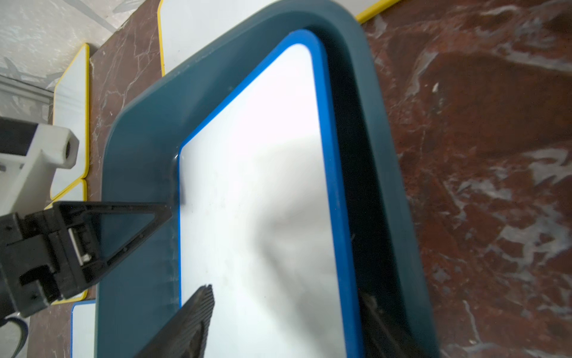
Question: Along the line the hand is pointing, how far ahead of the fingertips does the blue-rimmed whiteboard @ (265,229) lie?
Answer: 0.042 m.

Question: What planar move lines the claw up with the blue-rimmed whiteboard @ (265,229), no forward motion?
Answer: Left 0.010 m, up 0.002 m.

